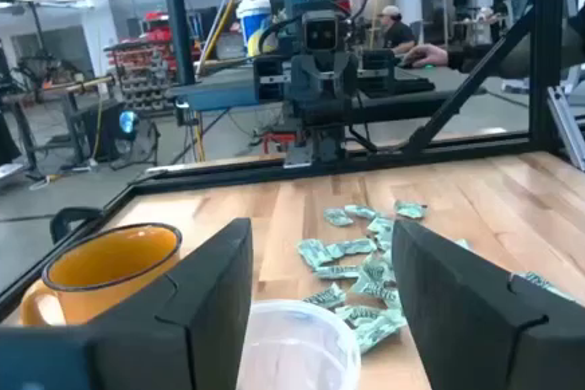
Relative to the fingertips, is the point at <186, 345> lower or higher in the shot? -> Lower.
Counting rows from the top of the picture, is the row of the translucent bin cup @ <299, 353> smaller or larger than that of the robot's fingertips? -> Larger.
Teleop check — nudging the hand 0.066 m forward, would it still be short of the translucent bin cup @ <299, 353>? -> Yes.
